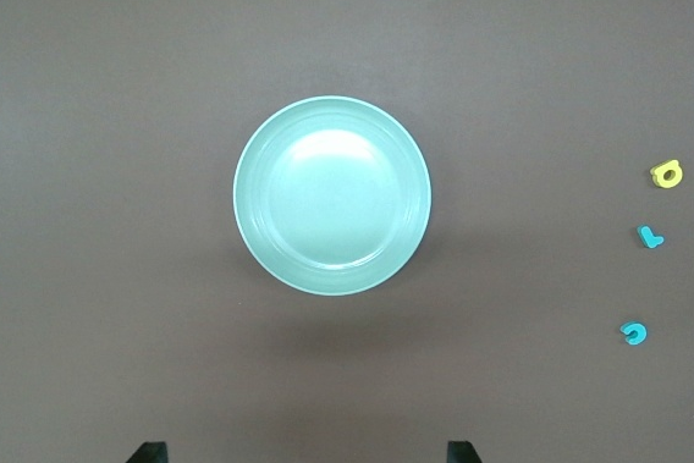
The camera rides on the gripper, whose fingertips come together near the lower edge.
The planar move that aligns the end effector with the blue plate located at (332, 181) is 0.4 centimeters to the right and 12.7 centimeters up.
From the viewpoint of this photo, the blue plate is 48.6 centimeters away.
